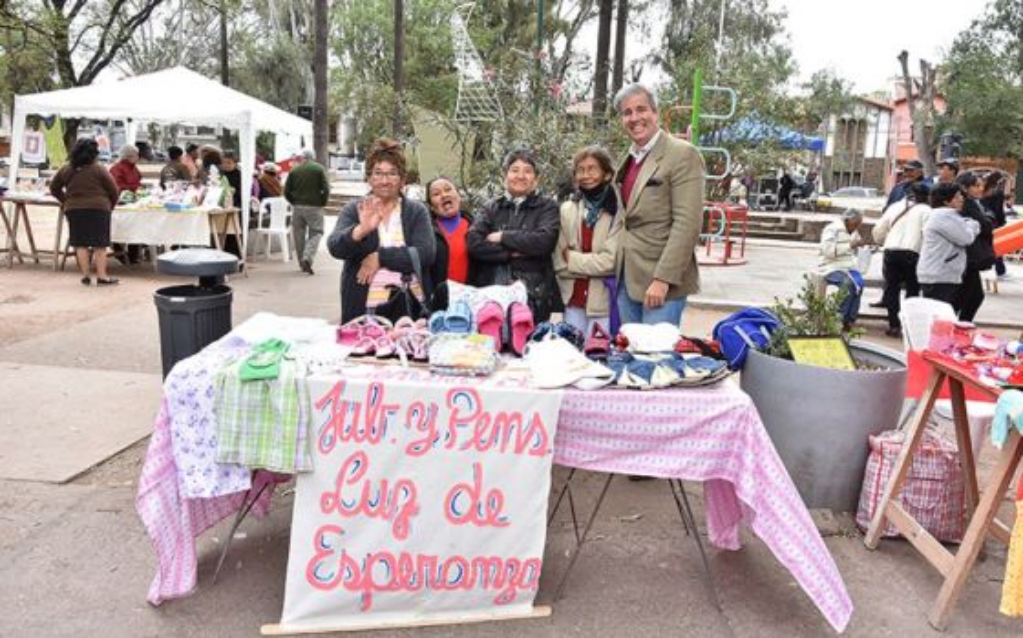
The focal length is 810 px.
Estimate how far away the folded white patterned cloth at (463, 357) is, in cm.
286.1
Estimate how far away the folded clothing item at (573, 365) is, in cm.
281.2
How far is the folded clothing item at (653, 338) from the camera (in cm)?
316.4
